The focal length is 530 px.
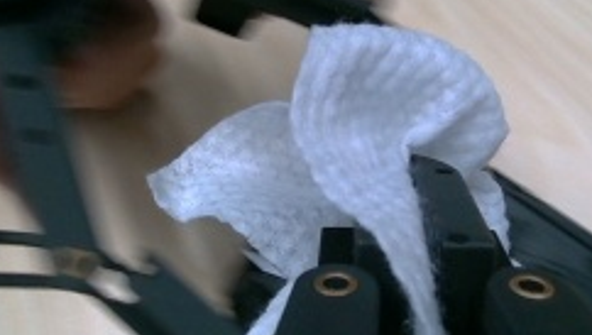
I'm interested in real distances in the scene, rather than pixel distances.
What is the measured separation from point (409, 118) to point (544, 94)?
10.7 centimetres

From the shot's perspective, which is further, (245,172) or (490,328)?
(245,172)

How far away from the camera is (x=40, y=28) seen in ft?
0.35

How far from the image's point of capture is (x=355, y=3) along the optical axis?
0.12m

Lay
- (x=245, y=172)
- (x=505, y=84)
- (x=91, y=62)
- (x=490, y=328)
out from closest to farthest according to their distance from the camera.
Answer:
(x=490, y=328) < (x=245, y=172) < (x=91, y=62) < (x=505, y=84)

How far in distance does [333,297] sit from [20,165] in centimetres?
6.4

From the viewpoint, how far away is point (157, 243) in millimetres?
176

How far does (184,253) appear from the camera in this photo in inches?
6.79

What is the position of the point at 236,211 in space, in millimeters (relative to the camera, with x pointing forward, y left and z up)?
(101, 11, -8)

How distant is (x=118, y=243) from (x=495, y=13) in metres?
0.17

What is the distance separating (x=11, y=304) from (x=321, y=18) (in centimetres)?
13.1

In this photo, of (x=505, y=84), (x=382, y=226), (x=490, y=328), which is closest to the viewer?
(x=490, y=328)

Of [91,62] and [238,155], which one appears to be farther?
[91,62]

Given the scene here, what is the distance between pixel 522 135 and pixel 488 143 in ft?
0.26

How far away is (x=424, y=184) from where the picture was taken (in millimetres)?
88

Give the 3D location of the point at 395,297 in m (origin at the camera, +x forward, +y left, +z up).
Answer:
(0.076, -0.014, -0.019)

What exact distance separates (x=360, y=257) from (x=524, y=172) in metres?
0.11

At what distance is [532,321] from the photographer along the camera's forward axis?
59mm

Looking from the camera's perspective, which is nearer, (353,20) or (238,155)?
(238,155)

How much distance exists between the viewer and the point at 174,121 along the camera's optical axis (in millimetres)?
206

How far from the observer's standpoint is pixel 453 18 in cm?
21.0

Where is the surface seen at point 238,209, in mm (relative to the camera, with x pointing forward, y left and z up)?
(101, 10, -8)

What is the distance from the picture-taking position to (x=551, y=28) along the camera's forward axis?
0.20 meters
